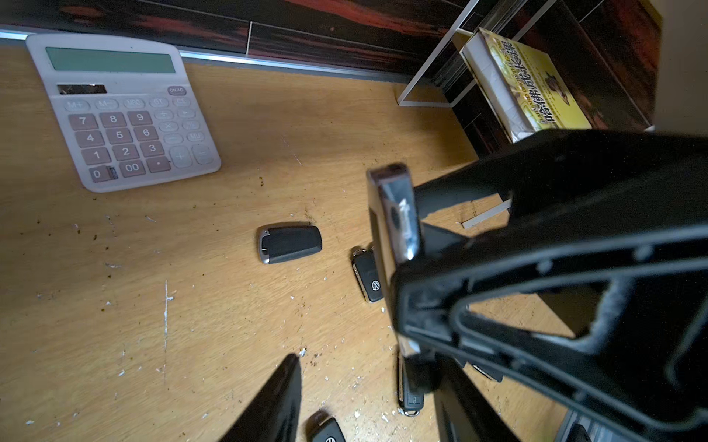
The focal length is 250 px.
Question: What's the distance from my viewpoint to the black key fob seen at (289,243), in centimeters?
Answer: That's 29.8 centimeters.

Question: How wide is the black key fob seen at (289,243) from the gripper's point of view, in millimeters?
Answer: 44 millimeters

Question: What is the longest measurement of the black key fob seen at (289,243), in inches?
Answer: About 3.0 inches, I think.

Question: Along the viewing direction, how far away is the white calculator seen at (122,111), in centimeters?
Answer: Roughly 25.6 centimeters from the viewpoint.

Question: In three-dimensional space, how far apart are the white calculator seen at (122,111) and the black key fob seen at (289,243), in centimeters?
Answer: They're about 21.2 centimeters apart.

